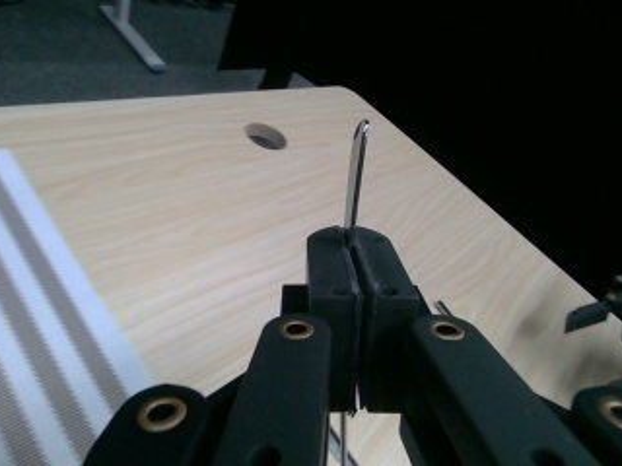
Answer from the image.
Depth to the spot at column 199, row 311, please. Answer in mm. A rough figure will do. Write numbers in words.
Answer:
two hundred eighty-nine millimetres
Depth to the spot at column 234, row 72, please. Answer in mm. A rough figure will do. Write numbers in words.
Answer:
one thousand nine hundred ninety-nine millimetres
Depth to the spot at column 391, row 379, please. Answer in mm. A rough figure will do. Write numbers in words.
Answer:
eighty-two millimetres
